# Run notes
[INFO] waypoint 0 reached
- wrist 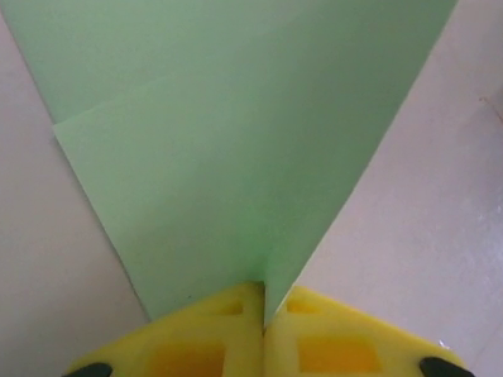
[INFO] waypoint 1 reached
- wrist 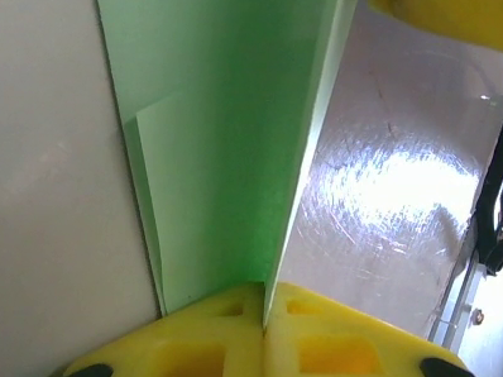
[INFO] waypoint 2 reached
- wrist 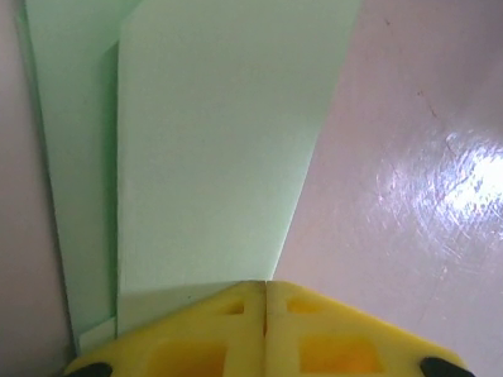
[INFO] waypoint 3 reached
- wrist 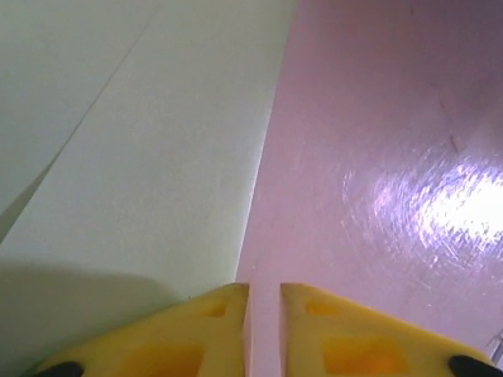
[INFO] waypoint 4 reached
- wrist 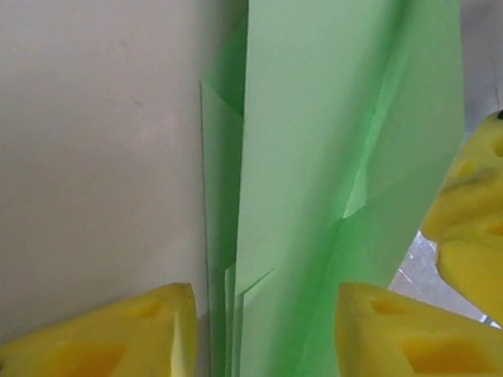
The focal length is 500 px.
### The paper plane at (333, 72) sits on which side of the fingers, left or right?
Right.

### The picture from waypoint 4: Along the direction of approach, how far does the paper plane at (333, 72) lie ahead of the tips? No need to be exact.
5 cm.

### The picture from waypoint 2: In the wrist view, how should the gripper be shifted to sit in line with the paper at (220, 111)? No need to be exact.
Left 1 cm; up 4 cm.

